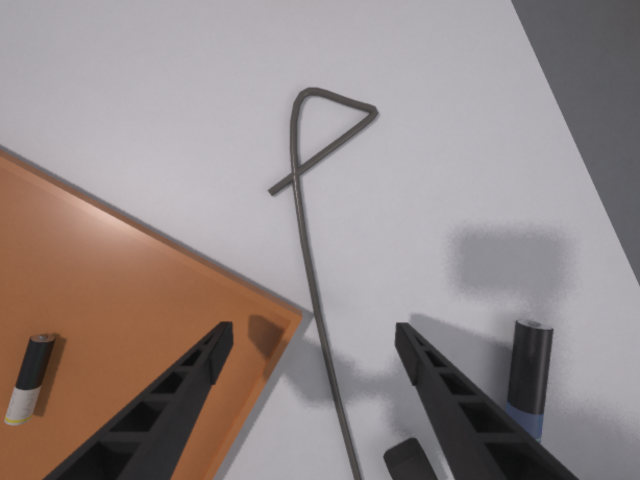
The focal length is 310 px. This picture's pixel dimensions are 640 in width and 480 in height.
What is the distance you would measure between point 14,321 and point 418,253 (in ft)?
0.734

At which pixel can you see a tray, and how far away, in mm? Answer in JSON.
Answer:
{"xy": [105, 325], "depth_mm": 168}

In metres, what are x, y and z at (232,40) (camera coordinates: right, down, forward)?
(-0.048, -0.110, 0.171)

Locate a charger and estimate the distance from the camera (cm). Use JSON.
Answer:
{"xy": [410, 465], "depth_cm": 17.2}

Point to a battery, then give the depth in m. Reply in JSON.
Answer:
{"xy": [530, 376], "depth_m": 0.176}

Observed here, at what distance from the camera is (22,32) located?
0.531 ft

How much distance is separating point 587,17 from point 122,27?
5.130 feet

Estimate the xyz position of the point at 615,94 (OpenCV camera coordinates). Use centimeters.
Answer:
(106.3, -52.4, 112.4)

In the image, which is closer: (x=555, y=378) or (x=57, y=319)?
(x=57, y=319)

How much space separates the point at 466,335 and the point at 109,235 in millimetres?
211

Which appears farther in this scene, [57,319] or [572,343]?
[572,343]

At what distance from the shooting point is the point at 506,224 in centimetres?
18.8

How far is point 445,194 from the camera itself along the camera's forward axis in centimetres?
18.4

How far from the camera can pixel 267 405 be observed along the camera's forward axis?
181 mm

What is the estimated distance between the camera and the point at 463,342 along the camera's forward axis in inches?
7.44

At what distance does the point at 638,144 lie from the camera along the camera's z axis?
113.9cm

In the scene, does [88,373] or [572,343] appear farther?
[572,343]

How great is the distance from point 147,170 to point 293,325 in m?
0.116

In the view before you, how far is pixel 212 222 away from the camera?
0.174 m

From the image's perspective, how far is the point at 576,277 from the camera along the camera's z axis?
194mm
